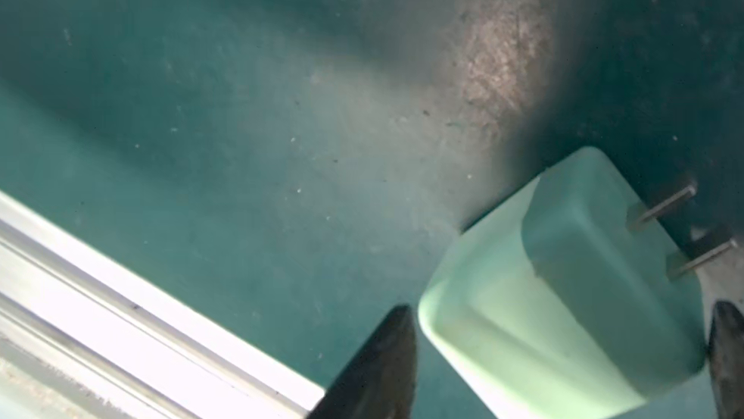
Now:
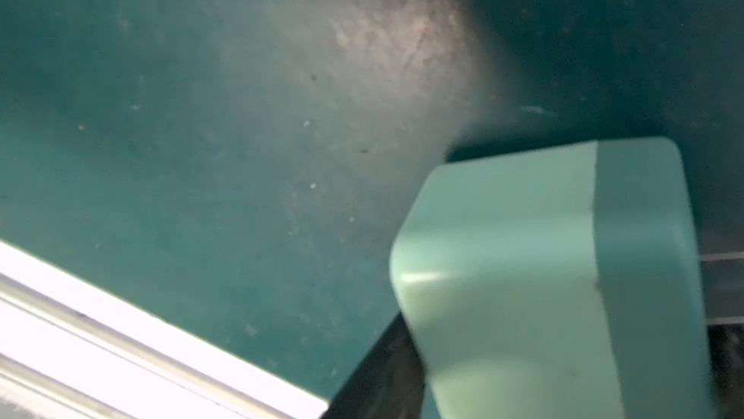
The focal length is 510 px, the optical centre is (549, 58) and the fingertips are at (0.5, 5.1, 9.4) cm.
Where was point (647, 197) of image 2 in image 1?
[561, 194]
